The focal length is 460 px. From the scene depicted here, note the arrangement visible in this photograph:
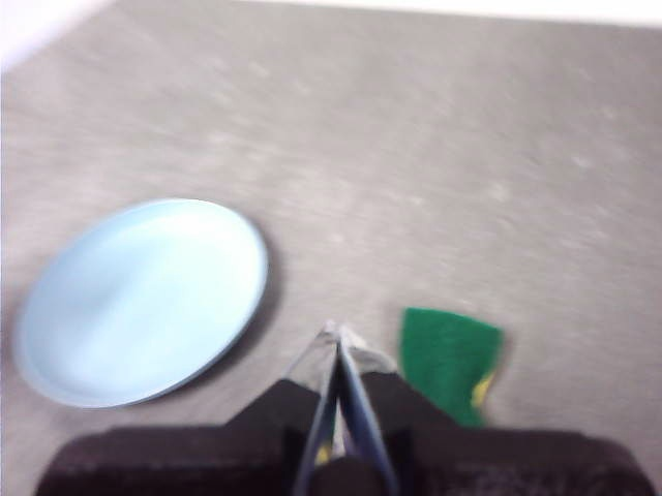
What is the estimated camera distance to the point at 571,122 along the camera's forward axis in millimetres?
485

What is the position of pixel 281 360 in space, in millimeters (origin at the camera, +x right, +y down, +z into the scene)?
(-43, 85, 350)

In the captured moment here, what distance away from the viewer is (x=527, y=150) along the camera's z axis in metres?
0.47

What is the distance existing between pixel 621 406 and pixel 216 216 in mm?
347

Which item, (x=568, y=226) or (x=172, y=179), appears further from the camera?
(x=172, y=179)

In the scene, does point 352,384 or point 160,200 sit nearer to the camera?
point 352,384

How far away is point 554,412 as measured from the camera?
0.983ft

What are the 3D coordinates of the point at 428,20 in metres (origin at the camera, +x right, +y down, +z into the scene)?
(0.129, -0.328, 0.676)

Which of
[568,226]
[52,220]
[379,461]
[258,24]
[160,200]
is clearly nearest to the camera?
[379,461]

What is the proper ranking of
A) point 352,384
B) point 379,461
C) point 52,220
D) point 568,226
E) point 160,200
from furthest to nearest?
point 52,220, point 160,200, point 568,226, point 352,384, point 379,461

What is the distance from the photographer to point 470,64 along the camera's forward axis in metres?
0.58

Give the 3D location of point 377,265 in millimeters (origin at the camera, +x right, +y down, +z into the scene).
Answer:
(32, 16, 397)

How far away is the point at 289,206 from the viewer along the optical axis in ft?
1.51

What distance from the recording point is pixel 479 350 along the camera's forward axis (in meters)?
0.30

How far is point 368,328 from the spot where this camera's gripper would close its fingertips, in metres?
0.23

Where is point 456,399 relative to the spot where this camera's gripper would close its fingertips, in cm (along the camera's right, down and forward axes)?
(7.1, 6.6, 14.7)

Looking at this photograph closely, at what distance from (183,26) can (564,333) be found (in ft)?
2.44

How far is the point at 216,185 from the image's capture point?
1.623ft

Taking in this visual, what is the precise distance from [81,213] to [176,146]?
13.0 centimetres

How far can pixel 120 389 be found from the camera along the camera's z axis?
34.4 centimetres

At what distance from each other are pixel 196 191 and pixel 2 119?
1.231 ft

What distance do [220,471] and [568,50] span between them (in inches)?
25.83

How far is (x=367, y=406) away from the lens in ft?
0.28

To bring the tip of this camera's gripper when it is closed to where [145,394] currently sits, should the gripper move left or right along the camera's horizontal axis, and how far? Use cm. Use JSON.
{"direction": "left", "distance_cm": 13.3}

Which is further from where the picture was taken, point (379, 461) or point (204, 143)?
point (204, 143)

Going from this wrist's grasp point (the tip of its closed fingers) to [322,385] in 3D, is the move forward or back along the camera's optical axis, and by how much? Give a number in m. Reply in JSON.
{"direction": "back", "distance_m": 0.039}
